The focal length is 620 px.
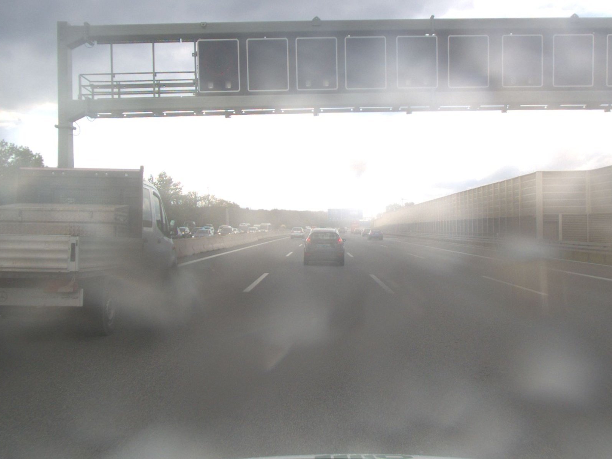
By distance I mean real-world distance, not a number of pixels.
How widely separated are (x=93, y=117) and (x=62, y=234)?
53.5 ft

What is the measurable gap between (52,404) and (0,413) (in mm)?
427

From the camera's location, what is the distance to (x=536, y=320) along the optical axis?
33.3ft

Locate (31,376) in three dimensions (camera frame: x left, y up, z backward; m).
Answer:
(2.76, -1.42, -6.36)

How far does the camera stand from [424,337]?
28.2ft

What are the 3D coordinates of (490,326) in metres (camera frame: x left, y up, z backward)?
(-2.93, -1.46, -9.71)

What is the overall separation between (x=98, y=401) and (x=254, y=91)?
1755 centimetres

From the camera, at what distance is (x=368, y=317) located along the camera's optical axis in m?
10.6

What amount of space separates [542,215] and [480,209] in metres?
17.3

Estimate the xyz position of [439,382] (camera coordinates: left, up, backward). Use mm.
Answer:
(-1322, -1444, -6065)

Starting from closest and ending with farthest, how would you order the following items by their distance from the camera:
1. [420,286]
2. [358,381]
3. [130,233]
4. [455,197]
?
[358,381]
[130,233]
[420,286]
[455,197]

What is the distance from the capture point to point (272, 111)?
23761mm

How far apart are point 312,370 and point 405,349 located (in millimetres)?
1734

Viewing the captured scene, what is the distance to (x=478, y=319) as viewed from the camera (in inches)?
405

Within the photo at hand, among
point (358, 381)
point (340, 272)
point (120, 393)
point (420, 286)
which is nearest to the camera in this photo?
point (120, 393)

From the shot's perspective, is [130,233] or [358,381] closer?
[358,381]

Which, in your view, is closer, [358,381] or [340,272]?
[358,381]

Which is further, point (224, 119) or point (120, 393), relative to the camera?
point (224, 119)

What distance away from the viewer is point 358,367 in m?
6.75

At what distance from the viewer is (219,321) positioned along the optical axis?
1000 centimetres

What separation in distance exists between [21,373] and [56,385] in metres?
0.76

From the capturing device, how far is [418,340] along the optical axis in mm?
8359

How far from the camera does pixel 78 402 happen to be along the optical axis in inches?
216
